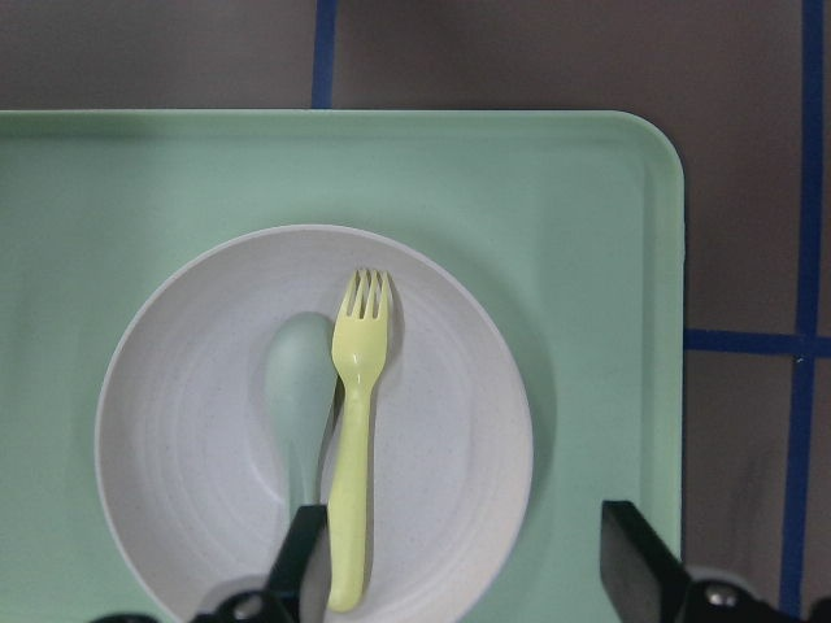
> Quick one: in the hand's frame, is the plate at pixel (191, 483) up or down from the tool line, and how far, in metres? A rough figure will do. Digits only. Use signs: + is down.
0.04
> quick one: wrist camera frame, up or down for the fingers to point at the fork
up
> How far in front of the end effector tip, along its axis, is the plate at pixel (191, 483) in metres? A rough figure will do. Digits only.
0.13
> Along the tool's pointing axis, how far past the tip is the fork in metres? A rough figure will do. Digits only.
0.12
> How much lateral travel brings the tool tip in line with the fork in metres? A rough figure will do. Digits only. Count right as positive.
-0.04
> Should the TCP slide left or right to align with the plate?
left
